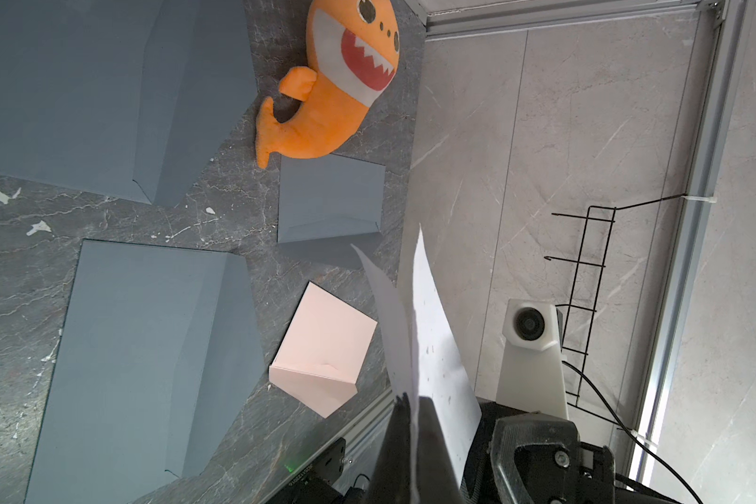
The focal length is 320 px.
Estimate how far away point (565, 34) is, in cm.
57.0
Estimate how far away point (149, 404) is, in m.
0.28
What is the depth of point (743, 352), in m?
0.47
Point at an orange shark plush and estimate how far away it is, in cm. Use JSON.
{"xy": [352, 26], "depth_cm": 32.9}
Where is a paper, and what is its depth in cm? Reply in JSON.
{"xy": [318, 362], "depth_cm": 47.7}
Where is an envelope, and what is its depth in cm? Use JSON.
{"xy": [158, 368], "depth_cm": 28.8}
